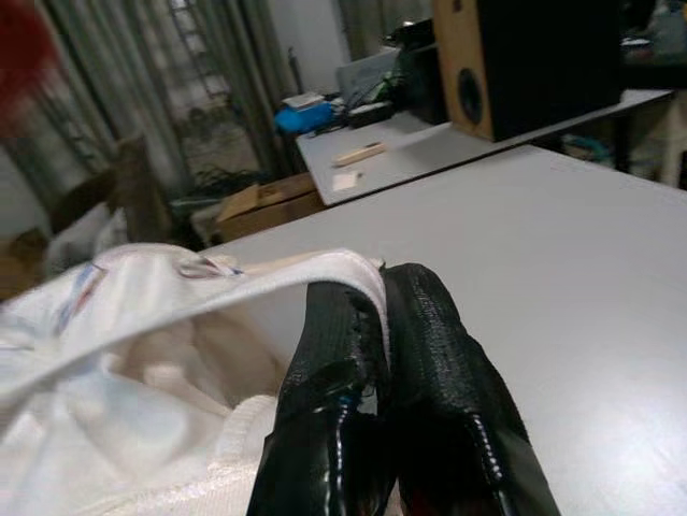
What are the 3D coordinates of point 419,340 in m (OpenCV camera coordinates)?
(0.012, 0.013, 0.067)

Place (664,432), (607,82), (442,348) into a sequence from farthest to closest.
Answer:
(607,82)
(664,432)
(442,348)

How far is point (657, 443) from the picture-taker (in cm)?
25.0

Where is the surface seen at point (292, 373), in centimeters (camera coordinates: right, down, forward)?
(-0.8, 1.7, 6.6)

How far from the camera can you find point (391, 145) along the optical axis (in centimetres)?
104.8

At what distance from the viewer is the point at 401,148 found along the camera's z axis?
3.290 feet

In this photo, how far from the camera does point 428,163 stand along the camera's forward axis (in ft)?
2.798

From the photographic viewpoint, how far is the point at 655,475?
0.770 feet

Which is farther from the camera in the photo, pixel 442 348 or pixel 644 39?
pixel 644 39

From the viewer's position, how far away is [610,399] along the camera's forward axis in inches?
11.20

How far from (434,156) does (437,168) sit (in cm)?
7.7

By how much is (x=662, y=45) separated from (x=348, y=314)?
1.142 meters

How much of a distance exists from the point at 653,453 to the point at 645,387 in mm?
53

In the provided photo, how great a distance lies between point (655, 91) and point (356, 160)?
0.611 metres

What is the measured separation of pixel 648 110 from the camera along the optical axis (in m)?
0.862

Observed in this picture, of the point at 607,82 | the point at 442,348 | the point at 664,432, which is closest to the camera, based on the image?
the point at 442,348

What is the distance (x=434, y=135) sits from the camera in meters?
1.011

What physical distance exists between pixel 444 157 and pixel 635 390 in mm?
639

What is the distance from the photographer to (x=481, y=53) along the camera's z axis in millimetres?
784

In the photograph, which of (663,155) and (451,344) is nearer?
(451,344)

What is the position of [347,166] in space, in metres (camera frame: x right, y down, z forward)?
(0.010, -0.212, 1.001)

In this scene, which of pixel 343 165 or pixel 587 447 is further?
pixel 343 165
